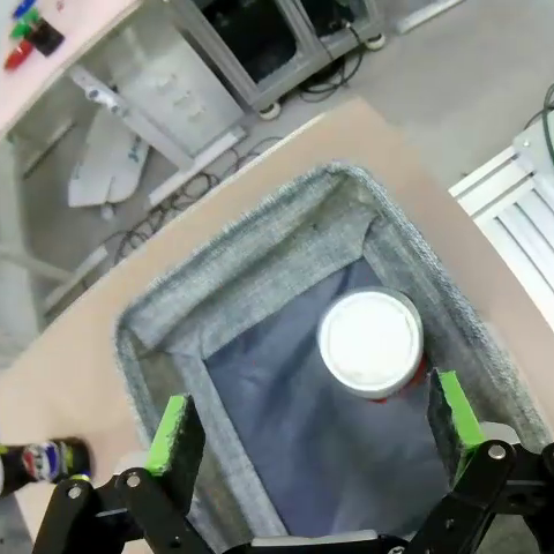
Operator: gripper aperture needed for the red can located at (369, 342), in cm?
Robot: 4.8 cm
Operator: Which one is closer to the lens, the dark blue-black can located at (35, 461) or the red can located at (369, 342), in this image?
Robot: the red can
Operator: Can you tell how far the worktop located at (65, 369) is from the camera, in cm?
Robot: 40.9 cm
